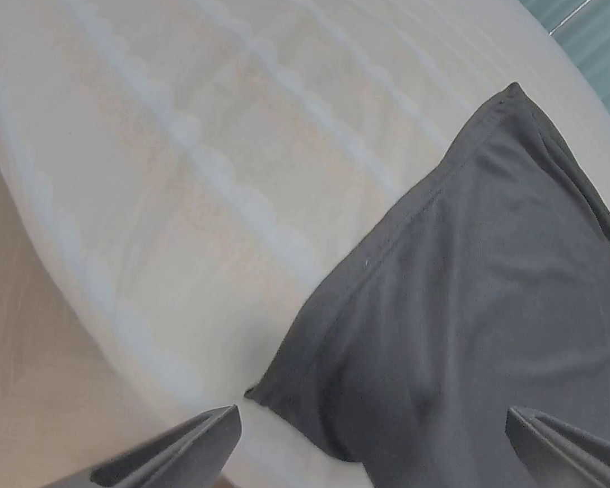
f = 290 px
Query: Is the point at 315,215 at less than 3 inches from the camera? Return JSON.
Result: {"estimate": false}
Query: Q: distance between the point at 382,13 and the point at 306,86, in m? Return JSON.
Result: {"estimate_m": 0.18}
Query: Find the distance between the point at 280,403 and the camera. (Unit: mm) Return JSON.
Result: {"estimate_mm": 111}
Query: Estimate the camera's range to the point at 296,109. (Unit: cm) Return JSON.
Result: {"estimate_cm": 17}
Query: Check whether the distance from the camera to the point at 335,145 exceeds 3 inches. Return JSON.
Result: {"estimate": true}
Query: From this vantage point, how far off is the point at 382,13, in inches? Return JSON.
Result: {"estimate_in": 10}
